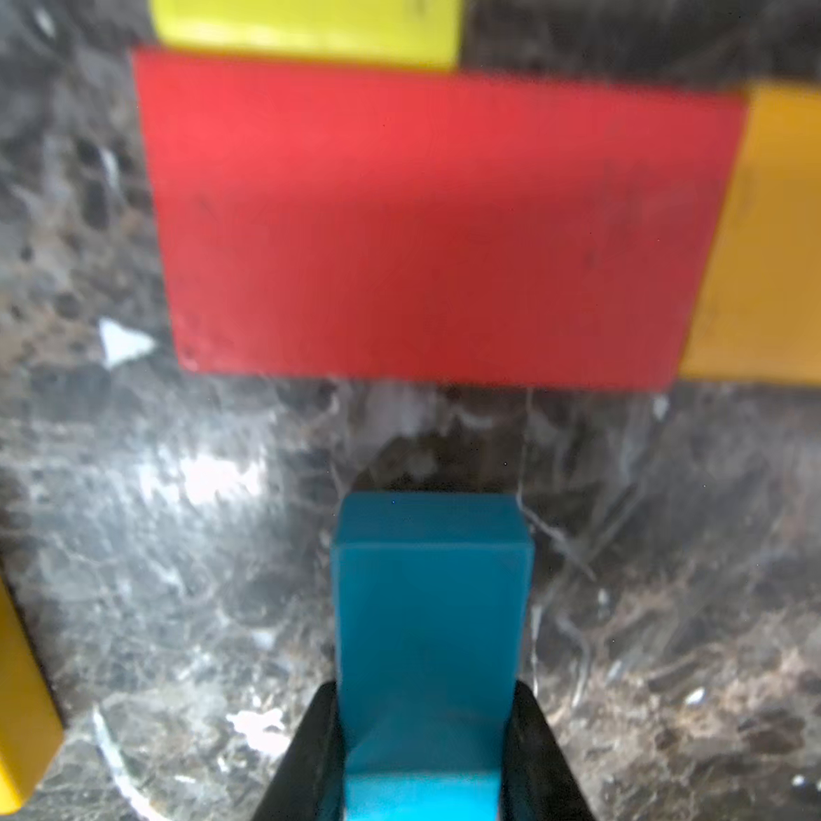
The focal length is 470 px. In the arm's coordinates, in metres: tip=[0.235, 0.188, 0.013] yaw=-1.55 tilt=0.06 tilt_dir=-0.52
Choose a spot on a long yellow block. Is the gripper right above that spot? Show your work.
Long yellow block: at (408, 33)
Where the gripper would land: (421, 698)
Error right in the image ~ -0.003 m
Error up in the image ~ 0.098 m
Image right, in the arm's axes = (cos(yaw), sin(yaw)) = (cos(-1.55), sin(-1.55)) = (0.021, -1.000)
Image up, in the arm's axes = (-sin(yaw), cos(yaw)) = (1.000, 0.021)
Move = error right * image right + error up * image up = -0.003 * (0.021, -1.000) + 0.098 * (1.000, 0.021) = (0.098, 0.005) m
Target = tip + move = (0.235, 0.188) + (0.098, 0.005) = (0.333, 0.193) m
Length of the move = sqrt(0.098**2 + 0.005**2) = 0.098 m
Lined up (within 0.02 m)? 0.098 >= 0.02, so no
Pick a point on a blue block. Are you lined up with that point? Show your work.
Blue block: at (431, 555)
Where the gripper would land: (421, 698)
Error right in the image ~ 0.001 m
Error up in the image ~ 0.039 m
Image right, in the arm's axes = (cos(yaw), sin(yaw)) = (cos(-1.55), sin(-1.55)) = (0.021, -1.000)
Image up, in the arm's axes = (-sin(yaw), cos(yaw)) = (1.000, 0.021)
Move = error right * image right + error up * image up = 0.001 * (0.021, -1.000) + 0.039 * (1.000, 0.021) = (0.039, 0.000) m
Target = tip + move = (0.235, 0.188) + (0.039, 0.000) = (0.274, 0.188) m
Length of the move = sqrt(0.039**2 + 0.000**2) = 0.039 m
Lined up (within 0.02 m)? 0.039 >= 0.02, so no
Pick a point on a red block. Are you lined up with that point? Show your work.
Red block: at (408, 225)
Where the gripper would land: (421, 698)
Error right in the image ~ -0.002 m
Error up in the image ~ 0.082 m
Image right, in the arm's axes = (cos(yaw), sin(yaw)) = (cos(-1.55), sin(-1.55)) = (0.021, -1.000)
Image up, in the arm's axes = (-sin(yaw), cos(yaw)) = (1.000, 0.021)
Move = error right * image right + error up * image up = -0.002 * (0.021, -1.000) + 0.082 * (1.000, 0.021) = (0.082, 0.004) m
Target = tip + move = (0.235, 0.188) + (0.082, 0.004) = (0.317, 0.192) m
Length of the move = sqrt(0.082**2 + 0.004**2) = 0.082 m
Lined up (within 0.02 m)? 0.082 >= 0.02, so no
